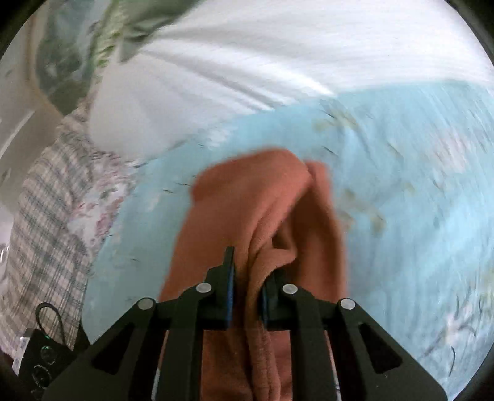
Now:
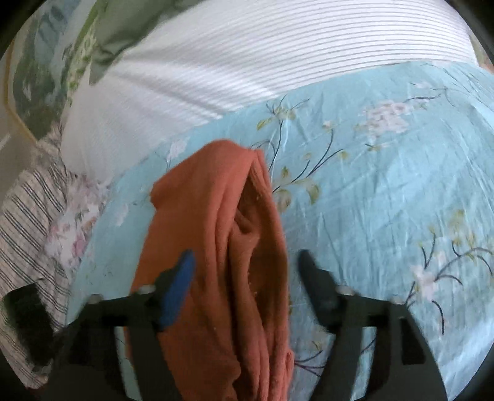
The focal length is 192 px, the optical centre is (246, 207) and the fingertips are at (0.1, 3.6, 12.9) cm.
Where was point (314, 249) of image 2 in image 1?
[367, 284]
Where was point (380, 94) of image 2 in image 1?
[444, 120]
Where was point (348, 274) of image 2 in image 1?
[393, 314]
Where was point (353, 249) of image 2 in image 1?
[403, 290]
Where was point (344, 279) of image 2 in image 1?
[388, 317]
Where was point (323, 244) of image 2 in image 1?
[376, 280]
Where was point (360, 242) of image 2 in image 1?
[410, 285]
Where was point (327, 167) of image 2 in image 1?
[390, 195]
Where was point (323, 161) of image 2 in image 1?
[386, 186]
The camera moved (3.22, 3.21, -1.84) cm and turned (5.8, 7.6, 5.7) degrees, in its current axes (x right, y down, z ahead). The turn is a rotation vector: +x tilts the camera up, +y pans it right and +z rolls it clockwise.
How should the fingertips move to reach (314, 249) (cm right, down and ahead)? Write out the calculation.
Same point in image 1: (367, 284)
Lens distortion: too large to triangulate
Depth by eye ≈ 14.9 cm
Right of the camera ≈ 5.6 cm
Down from the camera ≈ 3.5 cm
From the fingertips = (right, down, depth) − fingertips = (5.6, 3.5, 14.9) − (0.1, 3.6, 12.9) = (5.5, -0.1, 2.0) cm
Between the fingers? no
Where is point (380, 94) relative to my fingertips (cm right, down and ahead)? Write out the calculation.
Same point in image 1: (444, 120)
Lens distortion: too large to triangulate
Depth by eye ≈ 17.4 cm
Right of the camera ≈ 17.7 cm
Down from the camera ≈ -14.9 cm
From the fingertips = (right, down, depth) − fingertips = (17.7, -14.9, 17.4) − (0.1, 3.6, 12.9) = (17.6, -18.5, 4.5) cm
Between the fingers? no
